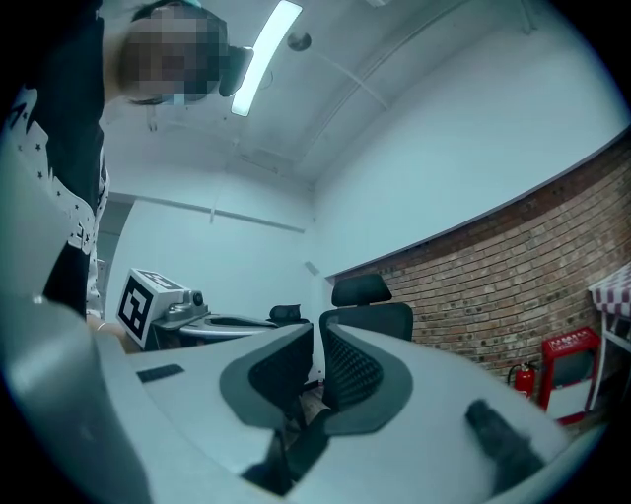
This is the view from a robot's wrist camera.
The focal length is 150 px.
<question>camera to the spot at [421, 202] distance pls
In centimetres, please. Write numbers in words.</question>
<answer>One hundred five centimetres</answer>
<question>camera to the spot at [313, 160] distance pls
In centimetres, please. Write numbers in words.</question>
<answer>Two hundred nineteen centimetres</answer>
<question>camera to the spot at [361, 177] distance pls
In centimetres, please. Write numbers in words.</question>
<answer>One hundred sixty-five centimetres</answer>
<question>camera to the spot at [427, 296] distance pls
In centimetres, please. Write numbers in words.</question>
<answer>One hundred two centimetres</answer>
